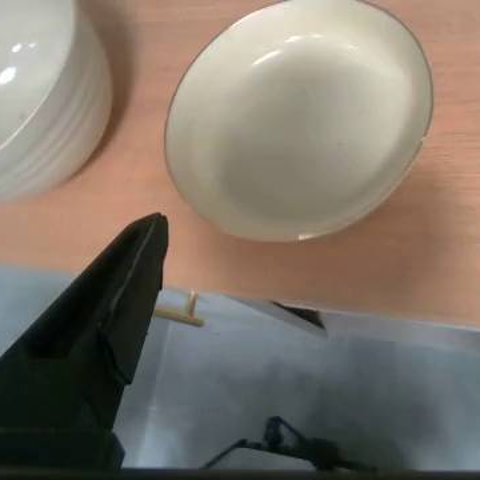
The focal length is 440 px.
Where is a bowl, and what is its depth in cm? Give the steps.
Location: (298, 122)
Opposite edges: (167, 120), (430, 120)
Size in the image = 430 - 167 = 263 px
Real size ≈ 16.3 cm
Distance = focal length * real size / size in the image = 440 * 16.3 / 263 = 27.3 cm
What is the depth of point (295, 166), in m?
0.273
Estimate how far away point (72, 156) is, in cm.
26.8
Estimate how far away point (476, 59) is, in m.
0.271
